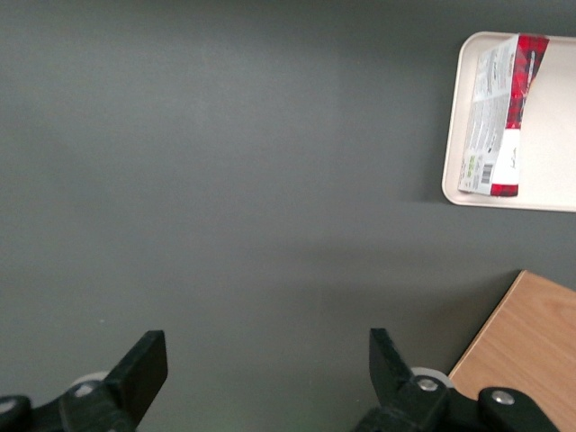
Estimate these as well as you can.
the spot at pixel column 160, row 14 distance to camera (cm) ... 52.4
the spot at pixel column 127, row 157 distance from viewpoint (cm) ... 56.4
the spot at pixel column 95, row 162 to the spot at pixel column 160, row 14 straight line (cm) ... 25.1
